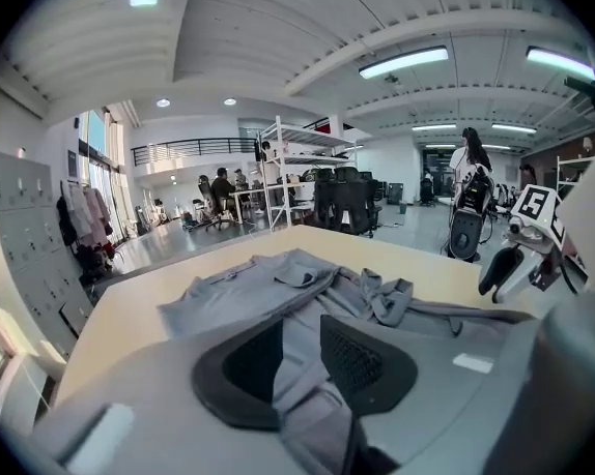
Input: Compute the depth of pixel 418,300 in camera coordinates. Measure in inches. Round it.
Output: The depth is 9 inches.
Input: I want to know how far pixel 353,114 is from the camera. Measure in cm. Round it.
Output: Estimated at 317 centimetres.
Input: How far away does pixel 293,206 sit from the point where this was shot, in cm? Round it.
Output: Roughly 246 centimetres from the viewpoint.
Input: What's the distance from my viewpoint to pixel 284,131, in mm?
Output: About 2089 millimetres.
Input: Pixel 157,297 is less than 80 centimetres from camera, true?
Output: yes
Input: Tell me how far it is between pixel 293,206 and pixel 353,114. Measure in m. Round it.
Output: 3.03 metres or so.
